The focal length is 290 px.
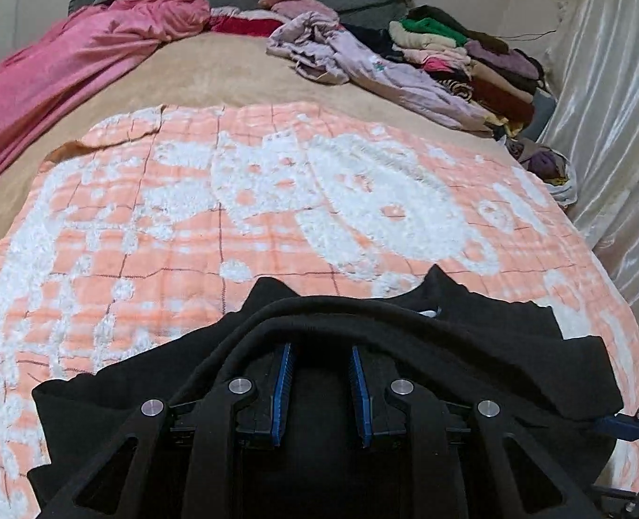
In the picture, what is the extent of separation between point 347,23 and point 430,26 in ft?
1.517

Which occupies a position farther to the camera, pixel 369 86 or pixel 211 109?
pixel 369 86

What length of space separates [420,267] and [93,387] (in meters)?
0.255

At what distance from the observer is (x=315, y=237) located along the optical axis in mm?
235

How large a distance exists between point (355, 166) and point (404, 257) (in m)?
0.136

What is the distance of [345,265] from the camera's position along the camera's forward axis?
0.223 metres

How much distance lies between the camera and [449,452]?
0.164ft

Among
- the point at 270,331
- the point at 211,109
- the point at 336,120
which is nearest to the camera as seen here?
the point at 270,331

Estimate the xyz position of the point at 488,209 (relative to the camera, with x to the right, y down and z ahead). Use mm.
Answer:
(242, -72, 361)

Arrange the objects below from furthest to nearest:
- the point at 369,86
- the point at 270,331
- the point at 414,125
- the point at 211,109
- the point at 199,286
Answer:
1. the point at 369,86
2. the point at 414,125
3. the point at 211,109
4. the point at 199,286
5. the point at 270,331

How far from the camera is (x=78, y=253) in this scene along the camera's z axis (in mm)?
164

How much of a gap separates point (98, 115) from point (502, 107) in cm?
185.1

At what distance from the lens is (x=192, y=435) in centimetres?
5.8

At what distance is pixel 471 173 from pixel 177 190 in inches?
17.61

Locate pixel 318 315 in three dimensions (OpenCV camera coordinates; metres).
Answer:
(-0.001, 0.022, 0.111)

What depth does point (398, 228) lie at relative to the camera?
0.891 ft

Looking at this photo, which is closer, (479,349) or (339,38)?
(479,349)

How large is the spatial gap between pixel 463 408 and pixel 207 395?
7.2cm

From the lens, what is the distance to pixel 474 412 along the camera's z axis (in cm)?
6.1

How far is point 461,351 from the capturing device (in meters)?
0.124

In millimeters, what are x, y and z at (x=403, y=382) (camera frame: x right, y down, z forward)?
(24, 36, 76)

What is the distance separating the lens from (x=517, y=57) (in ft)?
3.810

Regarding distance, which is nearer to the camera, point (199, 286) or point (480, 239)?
point (199, 286)
